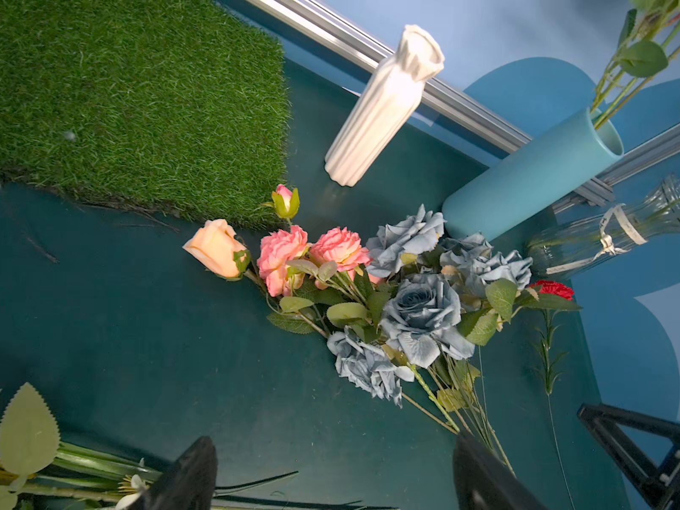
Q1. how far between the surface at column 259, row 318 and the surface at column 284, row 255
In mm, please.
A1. 75 millimeters

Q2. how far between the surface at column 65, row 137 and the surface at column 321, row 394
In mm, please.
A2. 336 millimeters

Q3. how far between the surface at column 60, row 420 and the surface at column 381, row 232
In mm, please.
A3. 320 millimeters

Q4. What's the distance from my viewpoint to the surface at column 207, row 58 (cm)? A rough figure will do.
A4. 36 centimeters

